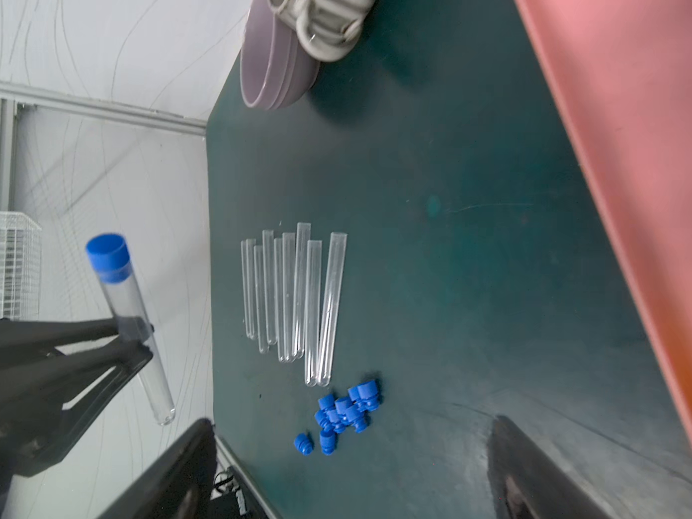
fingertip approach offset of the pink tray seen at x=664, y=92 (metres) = 0.085
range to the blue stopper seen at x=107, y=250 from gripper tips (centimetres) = 12.8
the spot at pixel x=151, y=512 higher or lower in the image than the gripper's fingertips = lower
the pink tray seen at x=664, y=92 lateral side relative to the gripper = right
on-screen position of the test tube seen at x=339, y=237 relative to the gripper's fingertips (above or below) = above
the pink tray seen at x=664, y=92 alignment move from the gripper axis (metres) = right: 0.127 / up: 0.080
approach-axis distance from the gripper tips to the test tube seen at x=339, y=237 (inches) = 9.6
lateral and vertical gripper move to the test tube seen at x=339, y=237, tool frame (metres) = left: 0.008 / down: 0.054
